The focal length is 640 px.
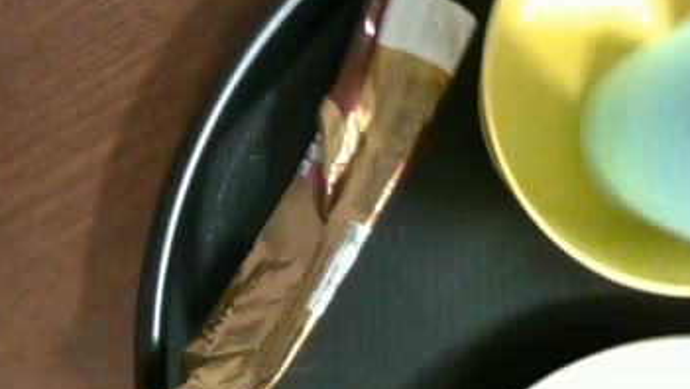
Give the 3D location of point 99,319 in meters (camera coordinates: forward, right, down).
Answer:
(0.223, -0.089, 0.045)

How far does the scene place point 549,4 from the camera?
21.1 cm

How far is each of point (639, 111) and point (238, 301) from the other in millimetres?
128

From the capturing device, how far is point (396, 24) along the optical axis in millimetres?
202

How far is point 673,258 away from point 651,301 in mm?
48

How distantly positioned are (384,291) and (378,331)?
14 millimetres

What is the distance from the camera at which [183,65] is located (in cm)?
22.4

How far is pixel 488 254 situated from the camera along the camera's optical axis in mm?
228

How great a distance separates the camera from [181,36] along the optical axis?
22.4 cm

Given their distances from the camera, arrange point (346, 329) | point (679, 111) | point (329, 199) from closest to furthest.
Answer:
point (679, 111) < point (329, 199) < point (346, 329)

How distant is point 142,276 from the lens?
20.4cm

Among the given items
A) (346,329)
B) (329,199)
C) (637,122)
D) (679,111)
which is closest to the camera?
(679,111)

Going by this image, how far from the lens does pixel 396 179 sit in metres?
0.196

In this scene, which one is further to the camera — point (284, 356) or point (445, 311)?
point (445, 311)

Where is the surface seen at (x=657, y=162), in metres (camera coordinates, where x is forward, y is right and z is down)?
(0.161, 0.076, -0.008)

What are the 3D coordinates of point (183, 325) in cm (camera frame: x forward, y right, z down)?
(21.2, -5.5, 4.4)

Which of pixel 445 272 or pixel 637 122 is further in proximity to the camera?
pixel 445 272

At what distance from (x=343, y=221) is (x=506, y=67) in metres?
0.067

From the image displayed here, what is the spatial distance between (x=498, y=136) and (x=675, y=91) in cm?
4.8

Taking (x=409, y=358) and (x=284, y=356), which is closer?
(x=284, y=356)

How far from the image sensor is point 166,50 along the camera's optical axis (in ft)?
0.735

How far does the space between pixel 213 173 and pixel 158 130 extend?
0.030m

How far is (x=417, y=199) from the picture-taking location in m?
0.226
